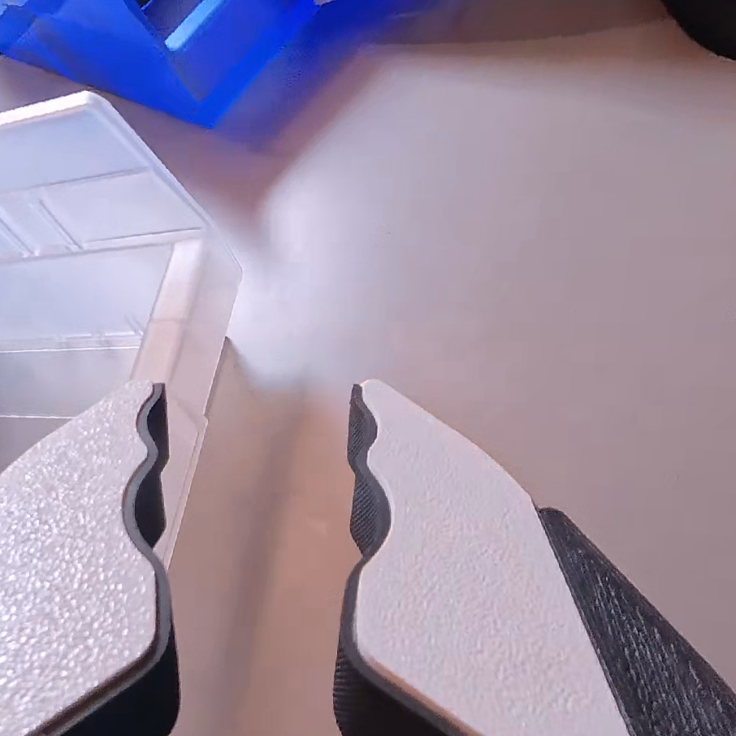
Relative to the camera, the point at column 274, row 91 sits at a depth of 337 millimetres.
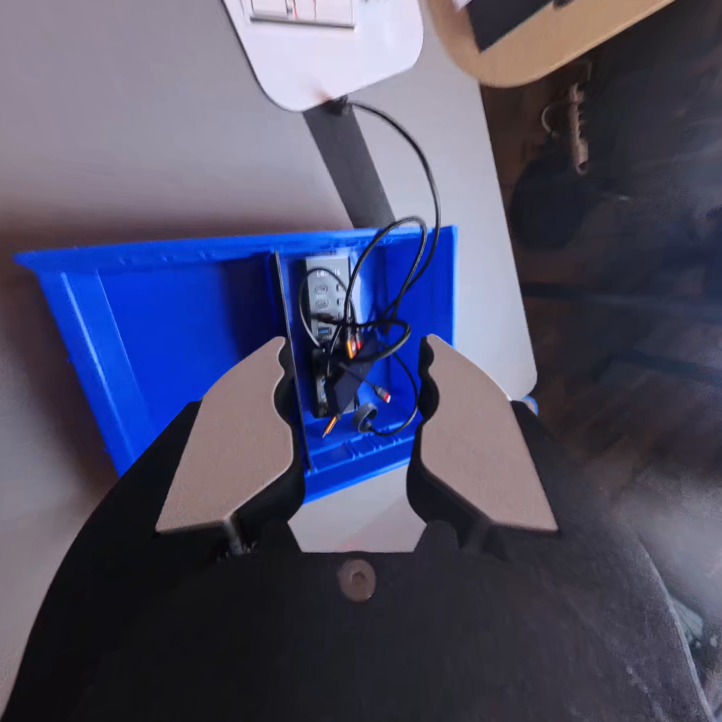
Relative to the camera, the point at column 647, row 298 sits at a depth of 386 millimetres.
